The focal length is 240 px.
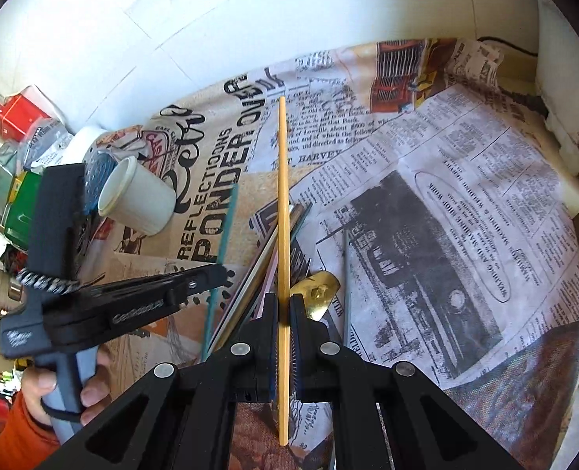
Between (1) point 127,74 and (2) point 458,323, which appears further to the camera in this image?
(1) point 127,74

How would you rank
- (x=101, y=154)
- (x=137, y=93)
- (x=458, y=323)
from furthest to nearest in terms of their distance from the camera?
(x=101, y=154) > (x=137, y=93) > (x=458, y=323)

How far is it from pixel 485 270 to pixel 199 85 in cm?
45.4

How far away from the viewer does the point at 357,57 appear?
0.773 feet

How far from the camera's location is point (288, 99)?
12.45 inches

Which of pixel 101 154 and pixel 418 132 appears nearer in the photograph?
pixel 418 132

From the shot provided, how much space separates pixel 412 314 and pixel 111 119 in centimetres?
64.3

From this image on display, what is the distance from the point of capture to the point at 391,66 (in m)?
0.247

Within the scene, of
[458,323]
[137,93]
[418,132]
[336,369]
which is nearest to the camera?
[336,369]

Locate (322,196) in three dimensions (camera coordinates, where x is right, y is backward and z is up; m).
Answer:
(0.032, -0.227, 0.037)

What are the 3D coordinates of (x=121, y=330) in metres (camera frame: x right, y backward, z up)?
(-0.080, -0.089, -0.046)

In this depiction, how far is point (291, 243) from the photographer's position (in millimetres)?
219

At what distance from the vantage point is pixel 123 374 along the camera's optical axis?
0.809 ft

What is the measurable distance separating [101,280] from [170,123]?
0.336 m

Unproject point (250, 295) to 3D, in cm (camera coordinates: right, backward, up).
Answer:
(-3.5, -21.1, -5.4)

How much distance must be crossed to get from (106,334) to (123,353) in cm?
26.6

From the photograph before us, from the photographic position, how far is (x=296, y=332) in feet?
0.292

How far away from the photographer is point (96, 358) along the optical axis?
0.101 metres

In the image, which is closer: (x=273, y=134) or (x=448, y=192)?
(x=448, y=192)

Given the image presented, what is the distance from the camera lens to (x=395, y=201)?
0.632 feet

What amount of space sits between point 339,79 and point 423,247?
26.1 cm

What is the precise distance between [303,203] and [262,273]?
7.7cm

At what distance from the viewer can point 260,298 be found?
0.207 metres
